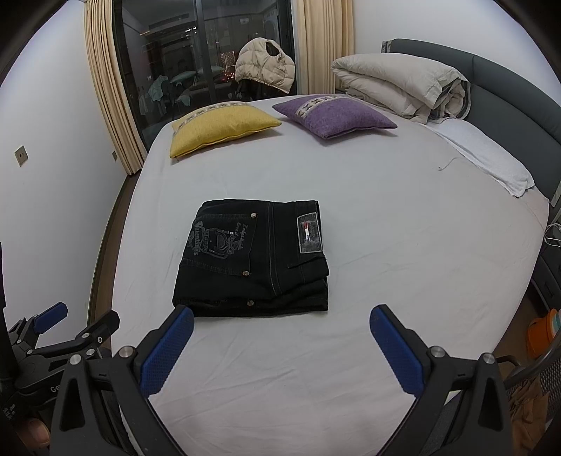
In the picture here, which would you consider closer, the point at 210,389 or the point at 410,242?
the point at 210,389

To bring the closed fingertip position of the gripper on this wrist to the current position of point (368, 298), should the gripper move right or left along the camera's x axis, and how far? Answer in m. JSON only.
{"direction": "right", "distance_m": 0.146}

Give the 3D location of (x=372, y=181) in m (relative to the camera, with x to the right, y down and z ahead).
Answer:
(0.268, -0.179, 0.575)

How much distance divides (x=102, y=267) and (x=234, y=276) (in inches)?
70.87

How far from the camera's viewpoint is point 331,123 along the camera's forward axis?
0.75 meters

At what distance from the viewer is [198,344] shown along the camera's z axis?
0.859 feet

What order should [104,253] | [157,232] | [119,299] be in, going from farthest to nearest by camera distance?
[104,253], [157,232], [119,299]

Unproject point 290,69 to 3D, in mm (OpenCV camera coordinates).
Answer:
(120, -2109, 2007)

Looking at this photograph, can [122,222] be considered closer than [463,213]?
No

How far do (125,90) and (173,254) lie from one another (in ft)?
8.66

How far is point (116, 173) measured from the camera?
75.27 inches

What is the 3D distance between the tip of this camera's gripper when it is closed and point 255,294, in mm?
163

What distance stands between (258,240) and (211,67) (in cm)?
309.3

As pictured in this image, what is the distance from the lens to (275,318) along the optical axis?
11.54 inches

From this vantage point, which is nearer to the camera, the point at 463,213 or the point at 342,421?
the point at 342,421

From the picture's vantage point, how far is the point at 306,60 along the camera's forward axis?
2248 mm

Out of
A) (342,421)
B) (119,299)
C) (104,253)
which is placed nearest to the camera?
(342,421)

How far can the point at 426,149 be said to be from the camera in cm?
79.4

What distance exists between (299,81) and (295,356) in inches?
132.01

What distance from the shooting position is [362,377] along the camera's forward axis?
0.23 metres

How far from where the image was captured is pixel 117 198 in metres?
1.91

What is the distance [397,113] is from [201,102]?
276.9cm

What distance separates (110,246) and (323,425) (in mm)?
2098

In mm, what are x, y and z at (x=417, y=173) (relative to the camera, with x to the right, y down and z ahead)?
(486, -248, 626)

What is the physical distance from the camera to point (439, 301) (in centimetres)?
31.4

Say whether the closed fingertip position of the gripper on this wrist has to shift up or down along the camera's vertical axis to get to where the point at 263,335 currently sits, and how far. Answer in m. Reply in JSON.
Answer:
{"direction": "down", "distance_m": 0.090}

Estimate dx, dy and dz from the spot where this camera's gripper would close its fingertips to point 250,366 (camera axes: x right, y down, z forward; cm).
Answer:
(-4.0, 12.4, 11.6)
